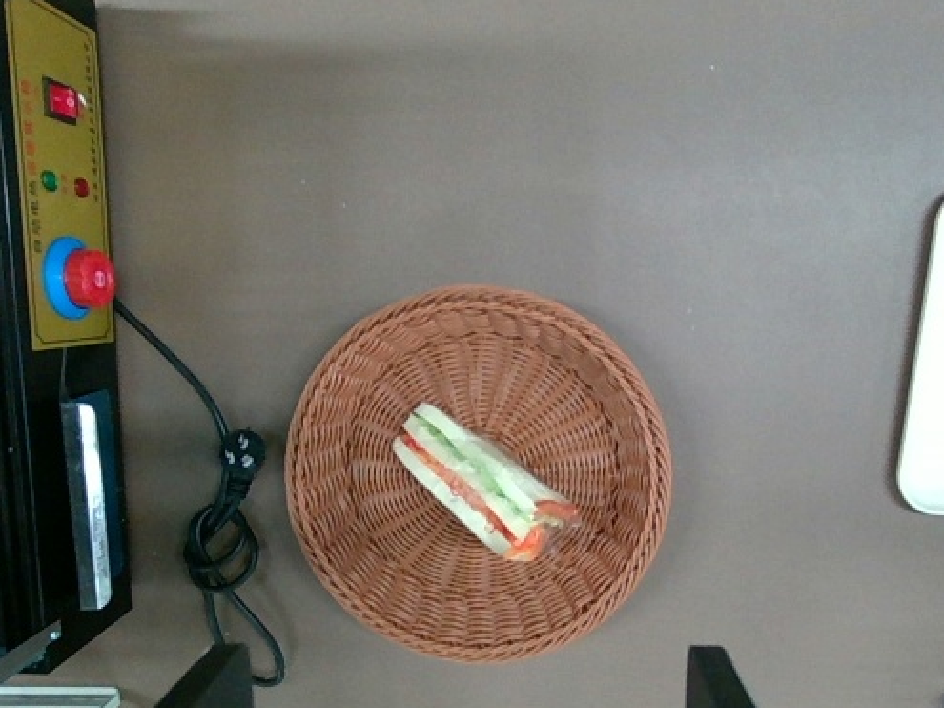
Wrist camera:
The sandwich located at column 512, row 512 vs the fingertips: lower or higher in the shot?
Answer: Higher.
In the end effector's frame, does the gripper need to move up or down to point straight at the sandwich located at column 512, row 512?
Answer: Down.
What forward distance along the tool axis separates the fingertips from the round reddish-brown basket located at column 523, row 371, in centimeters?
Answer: Roughly 43.2 cm.
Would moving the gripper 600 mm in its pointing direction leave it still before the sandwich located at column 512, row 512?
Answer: Nope
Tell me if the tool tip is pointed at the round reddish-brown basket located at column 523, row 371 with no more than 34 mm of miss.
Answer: Yep
